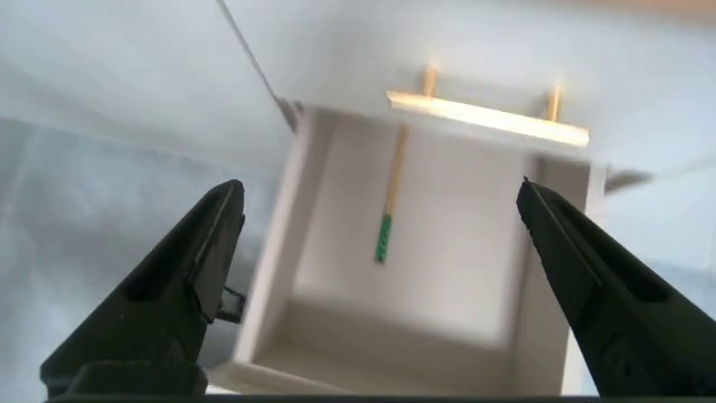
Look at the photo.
From the camera's point of view, which is nearer: the point at <141, 160> or the point at <514, 156>? Reply in plain English. The point at <514, 156>, it seems.
Please tell me the depth of the point at <338, 337> as seen from the camera. Reply in plain English. Around 53.5 centimetres.
Please give distance of the point at <470, 242> from the point at <514, 156>. Reply in plain English. About 15.0 centimetres.
What depth does the camera see the point at <470, 242> at? Reply in plain English. Roughly 54.8 centimetres.
